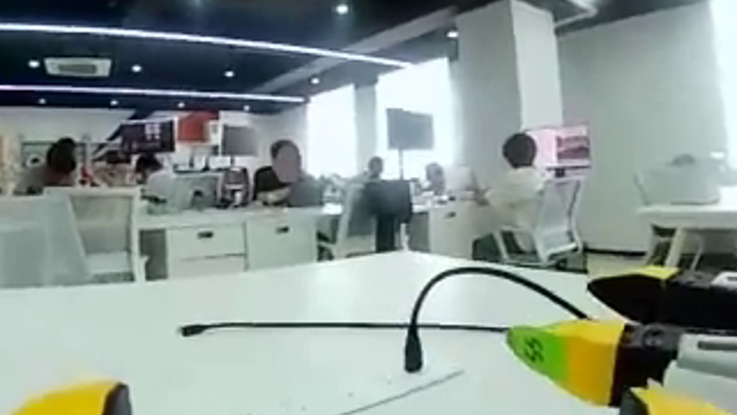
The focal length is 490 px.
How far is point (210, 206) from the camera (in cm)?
324.4
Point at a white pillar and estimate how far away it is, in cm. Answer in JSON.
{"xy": [505, 77], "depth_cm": 434.7}
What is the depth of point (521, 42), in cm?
429.9
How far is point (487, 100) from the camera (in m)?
4.531
